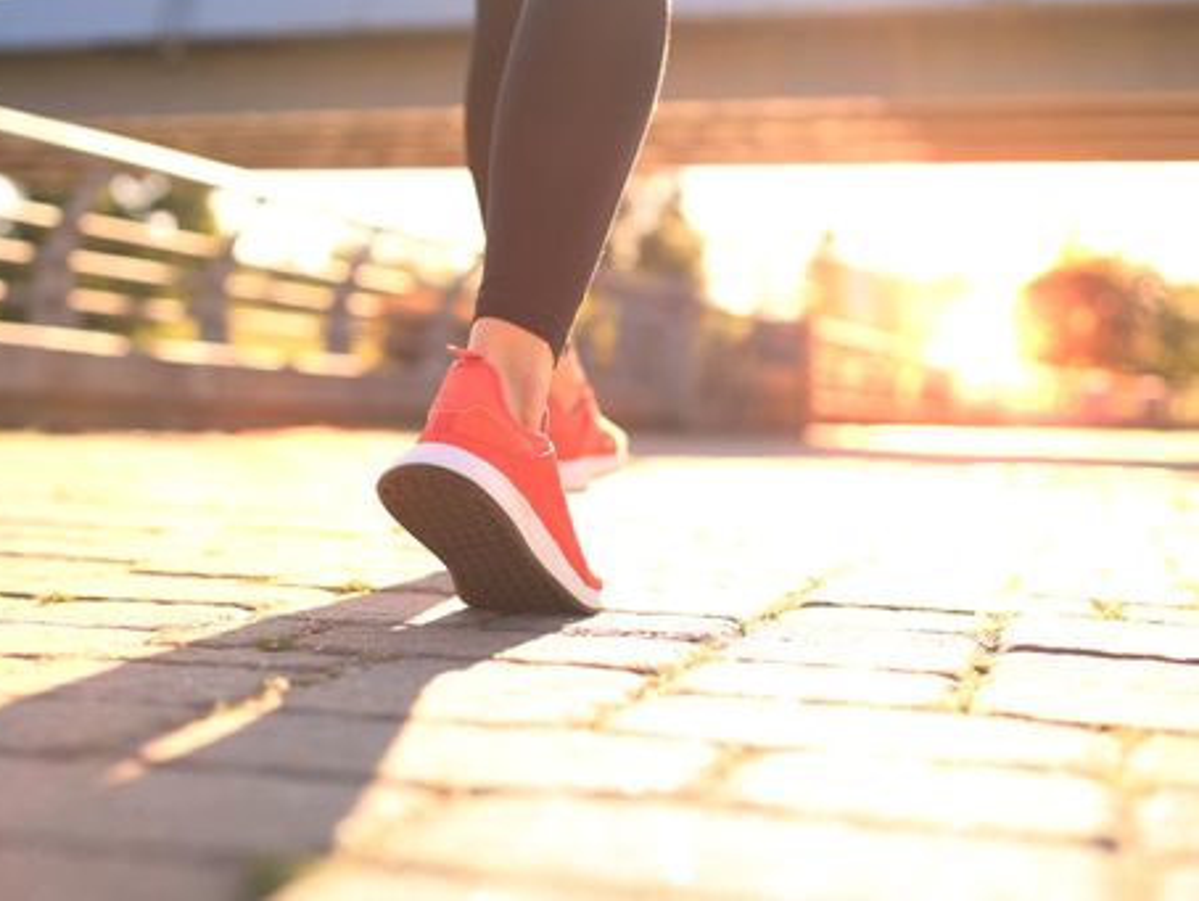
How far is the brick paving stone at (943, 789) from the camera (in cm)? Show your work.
Opposite edges: (727, 779), (1113, 810)
Real size ≈ 31.4 cm
Apparent size = √((1113 − 727)² + (810 − 779)²) = 387 px
Focal length ≈ 1840 px
Depth = focal length × real size ÷ apparent size = 1840 × 31.4 ÷ 387 = 149.3 cm
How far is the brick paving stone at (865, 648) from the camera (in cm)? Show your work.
Opposite edges: (736, 642), (972, 657)
Real size ≈ 29.9 cm
Apparent size = √((972 − 736)² + (657 − 642)²) = 236 px
Depth = focal length × real size ÷ apparent size = 1840 × 29.9 ÷ 236 = 233.1 cm
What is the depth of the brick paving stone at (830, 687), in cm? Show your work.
Opposite edges: (678, 676), (953, 690)
Real size ≈ 30.4 cm
Apparent size = √((953 − 678)² + (690 − 676)²) = 275 px
Depth = focal length × real size ÷ apparent size = 1840 × 30.4 ÷ 275 = 203.4 cm
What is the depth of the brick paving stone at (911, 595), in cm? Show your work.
Opposite edges: (813, 592), (1017, 602)
Real size ≈ 33.1 cm
Apparent size = √((1017 − 813)² + (602 − 592)²) = 204 px
Depth = focal length × real size ÷ apparent size = 1840 × 33.1 ÷ 204 = 298.5 cm
